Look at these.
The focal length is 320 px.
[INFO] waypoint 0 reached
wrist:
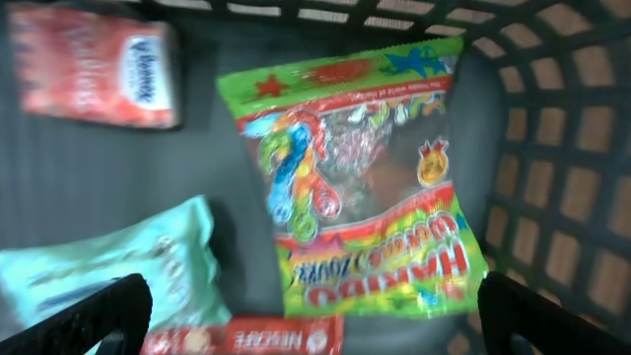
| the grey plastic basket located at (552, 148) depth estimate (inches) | 6.7 |
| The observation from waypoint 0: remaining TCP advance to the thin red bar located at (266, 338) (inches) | 2.7 |
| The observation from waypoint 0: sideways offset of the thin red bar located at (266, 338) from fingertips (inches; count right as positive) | -1.2 |
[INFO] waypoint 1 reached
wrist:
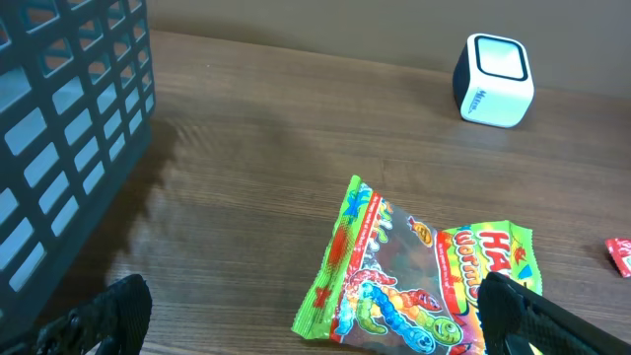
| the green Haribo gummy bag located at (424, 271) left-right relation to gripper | right |
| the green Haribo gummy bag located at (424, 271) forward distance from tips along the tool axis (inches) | 4.6 |
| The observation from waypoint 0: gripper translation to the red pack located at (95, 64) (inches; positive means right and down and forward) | (-4.4, -2.1, +3.8) |
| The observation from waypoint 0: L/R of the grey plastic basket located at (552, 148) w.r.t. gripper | right |
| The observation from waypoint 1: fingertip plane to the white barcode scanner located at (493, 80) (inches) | 14.9 |
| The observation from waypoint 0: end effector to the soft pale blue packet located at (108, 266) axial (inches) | 2.7 |
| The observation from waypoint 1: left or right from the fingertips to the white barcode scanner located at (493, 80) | right |
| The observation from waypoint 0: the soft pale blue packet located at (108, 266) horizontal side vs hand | left |
